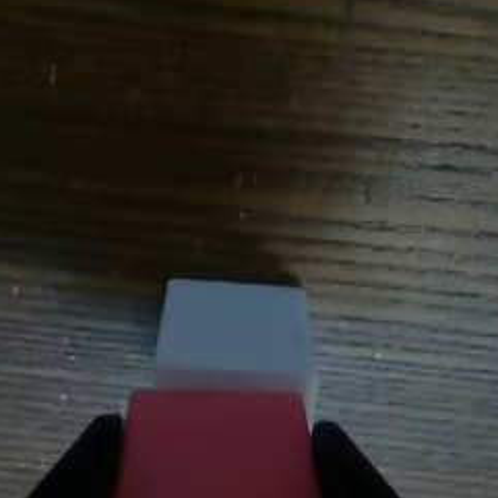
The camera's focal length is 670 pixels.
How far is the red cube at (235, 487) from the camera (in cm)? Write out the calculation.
True size ≈ 2.4 cm
Opposite edges: (116, 487), (317, 487)
Size in the image = 317 − 116 = 201 px
Depth = focal length × true size ÷ size in the image = 670 × 2.4 ÷ 201 = 8.0 cm
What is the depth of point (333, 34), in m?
0.106
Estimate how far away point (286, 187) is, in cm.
11.8
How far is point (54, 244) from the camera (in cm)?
12.4
